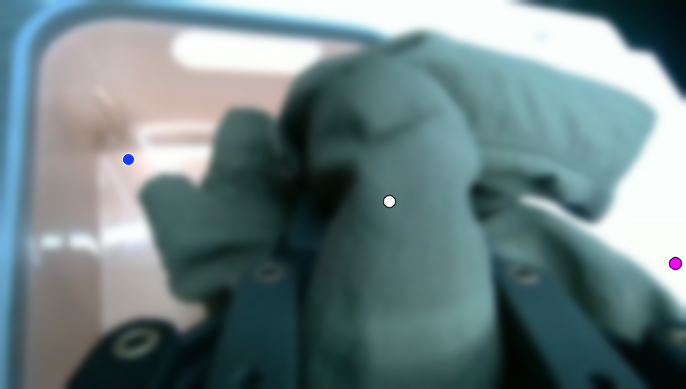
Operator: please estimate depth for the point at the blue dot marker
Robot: The depth is 8.5 inches.
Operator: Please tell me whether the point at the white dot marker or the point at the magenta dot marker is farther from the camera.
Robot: The point at the magenta dot marker, it's more distant.
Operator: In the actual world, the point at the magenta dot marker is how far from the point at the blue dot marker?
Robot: I get 21.7 inches.
